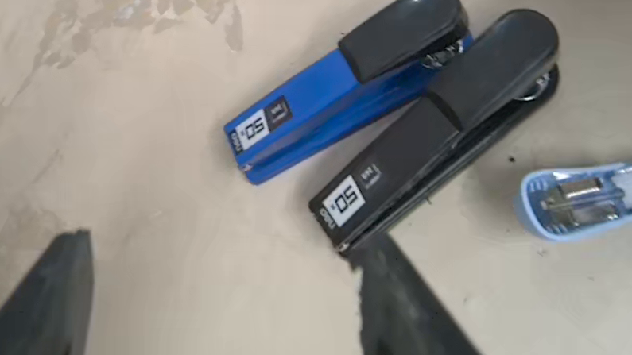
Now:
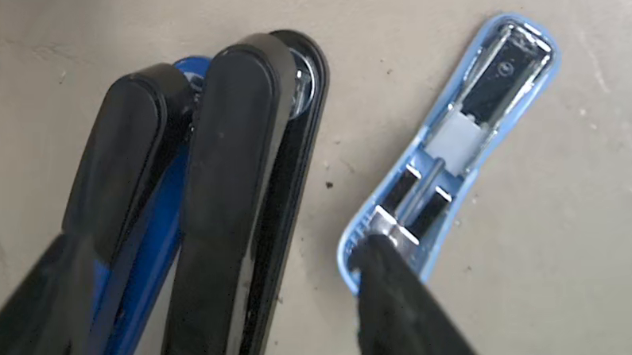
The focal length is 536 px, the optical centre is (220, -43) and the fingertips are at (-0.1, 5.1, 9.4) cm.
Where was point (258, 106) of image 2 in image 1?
[530, 57]
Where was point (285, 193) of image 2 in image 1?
[479, 139]
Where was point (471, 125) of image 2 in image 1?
out of view
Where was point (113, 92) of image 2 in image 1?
out of view
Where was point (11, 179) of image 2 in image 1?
[273, 9]
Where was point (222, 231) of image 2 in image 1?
[454, 110]
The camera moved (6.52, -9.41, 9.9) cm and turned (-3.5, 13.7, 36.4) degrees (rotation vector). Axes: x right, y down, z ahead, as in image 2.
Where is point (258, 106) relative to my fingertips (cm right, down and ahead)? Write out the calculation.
Match in image 1: (530, 57)
Lens distortion: small
Corrected for the turn = (530, 57) rotated by (3.5, -13.7, -36.4) degrees = (374, -128)
Disparity in y = -128 − 106 = -234 px
Pixels from centre = -128 − (-43) = -85 px
Depth = (focal length × move down − pixels from centre × move ahead) / disparity = (536 × (-9.41) − (-85) × 9.9) / (-234) = (-5043.76 − (-841.5)) / (-234) = -4202.26 / (-234) = 18.0 cm
Right of the camera ≈ 1.2 cm
Down from the camera ≈ 4.7 cm
Offset = (right, down, depth) − fingertips = (1.2, 4.7, 18.0) − (-0.1, 5.1, 9.4) = (1.3, -0.4, 8.6) cm
If I closed now, would that point be between the fingertips? no
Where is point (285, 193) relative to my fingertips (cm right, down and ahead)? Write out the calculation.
Match in image 1: (479, 139)
Lens distortion: small
Corrected for the turn = (479, 139) rotated by (3.5, -13.7, -36.4) degrees = (381, -42)
Disparity in y = -42 − 193 = -235 px
Pixels from centre = -42 − (-43) = 1 px
Depth = (focal length × move down − pixels from centre × move ahead) / disparity = (536 × (-9.41) − 1 × 9.9) / (-235) = (-5043.76 − 9.9) / (-235) = -5053.66 / (-235) = 21.5 cm
Right of the camera ≈ 2.6 cm
Down from the camera ≈ 8.9 cm
Offset = (right, down, depth) − fingertips = (2.6, 8.9, 21.5) − (-0.1, 5.1, 9.4) = (2.7, 3.8, 12.1) cm
If I closed now, would that point be between the fingertips? no
